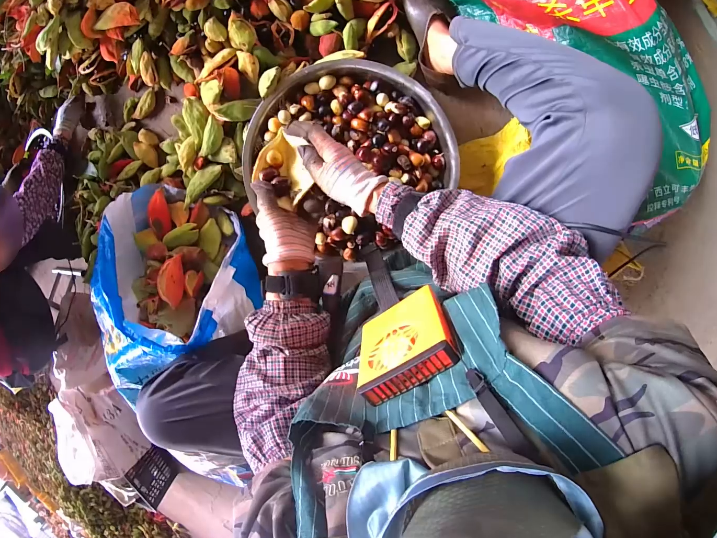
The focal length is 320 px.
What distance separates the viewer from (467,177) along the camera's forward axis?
563mm

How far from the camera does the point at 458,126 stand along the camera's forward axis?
1.757 feet

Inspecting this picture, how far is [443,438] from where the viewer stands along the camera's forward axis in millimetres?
195

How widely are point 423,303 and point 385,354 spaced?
6.1 cm

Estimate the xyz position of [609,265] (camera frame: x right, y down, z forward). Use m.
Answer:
(0.403, -0.004, 0.400)

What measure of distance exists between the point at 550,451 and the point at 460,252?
21.0 cm

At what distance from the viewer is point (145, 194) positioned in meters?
0.541

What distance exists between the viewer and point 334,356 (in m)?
0.413

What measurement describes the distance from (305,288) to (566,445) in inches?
12.78

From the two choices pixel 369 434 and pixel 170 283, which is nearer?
pixel 369 434

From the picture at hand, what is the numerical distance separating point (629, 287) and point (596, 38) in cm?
55.0

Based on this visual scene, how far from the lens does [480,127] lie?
20.74 inches

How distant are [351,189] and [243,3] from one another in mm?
431

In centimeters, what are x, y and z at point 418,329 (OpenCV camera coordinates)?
(5.1, 5.2, 27.0)

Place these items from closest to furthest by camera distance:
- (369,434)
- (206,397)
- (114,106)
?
(369,434) → (206,397) → (114,106)

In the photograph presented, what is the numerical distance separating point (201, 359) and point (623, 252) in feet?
2.362

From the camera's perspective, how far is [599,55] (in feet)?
1.017

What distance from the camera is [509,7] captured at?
1.086 ft

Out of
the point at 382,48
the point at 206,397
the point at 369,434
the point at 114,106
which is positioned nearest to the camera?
the point at 369,434

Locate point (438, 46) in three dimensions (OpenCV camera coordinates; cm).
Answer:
(13.1, -35.5, 41.4)

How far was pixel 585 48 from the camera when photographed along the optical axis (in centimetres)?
32.0

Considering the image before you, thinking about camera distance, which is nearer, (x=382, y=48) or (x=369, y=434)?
(x=369, y=434)
